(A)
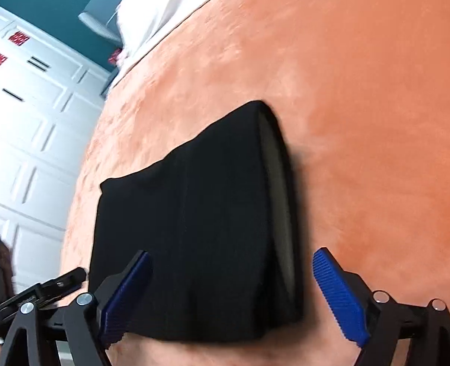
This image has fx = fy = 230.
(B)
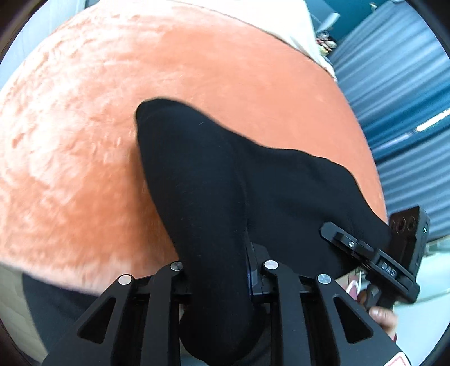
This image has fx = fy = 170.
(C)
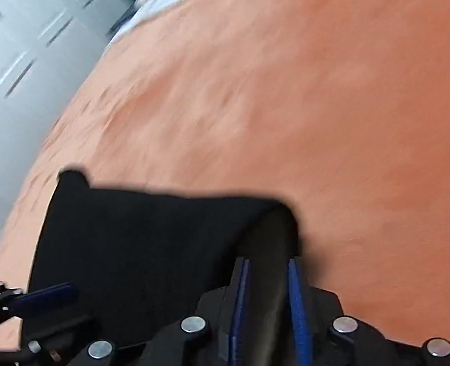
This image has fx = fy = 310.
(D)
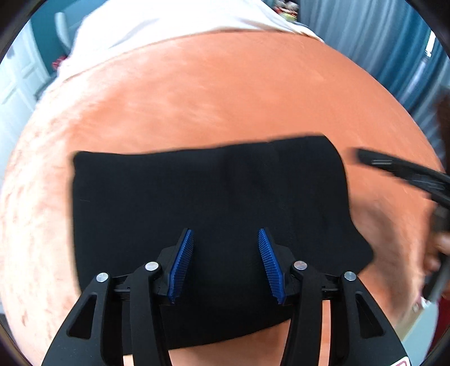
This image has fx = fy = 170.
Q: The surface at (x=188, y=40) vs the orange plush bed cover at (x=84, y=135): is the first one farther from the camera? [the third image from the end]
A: yes
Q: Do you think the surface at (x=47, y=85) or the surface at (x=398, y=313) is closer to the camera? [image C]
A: surface at (x=398, y=313)
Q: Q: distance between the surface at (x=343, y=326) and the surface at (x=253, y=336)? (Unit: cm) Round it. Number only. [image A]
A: 8
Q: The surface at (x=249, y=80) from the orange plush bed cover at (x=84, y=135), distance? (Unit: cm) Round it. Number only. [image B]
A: 40
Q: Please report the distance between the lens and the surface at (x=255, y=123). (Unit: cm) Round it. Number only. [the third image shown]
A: 31
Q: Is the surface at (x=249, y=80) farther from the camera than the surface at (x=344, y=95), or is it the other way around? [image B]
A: surface at (x=344, y=95)
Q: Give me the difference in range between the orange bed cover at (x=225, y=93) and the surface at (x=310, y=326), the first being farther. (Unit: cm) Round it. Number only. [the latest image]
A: 25
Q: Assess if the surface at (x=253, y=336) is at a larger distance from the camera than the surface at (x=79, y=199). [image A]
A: no
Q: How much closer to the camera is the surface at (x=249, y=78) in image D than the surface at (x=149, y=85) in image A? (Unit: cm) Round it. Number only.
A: 32
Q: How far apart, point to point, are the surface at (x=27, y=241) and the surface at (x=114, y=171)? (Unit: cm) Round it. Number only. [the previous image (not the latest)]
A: 31
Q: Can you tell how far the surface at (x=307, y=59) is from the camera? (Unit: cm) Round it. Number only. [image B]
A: 86
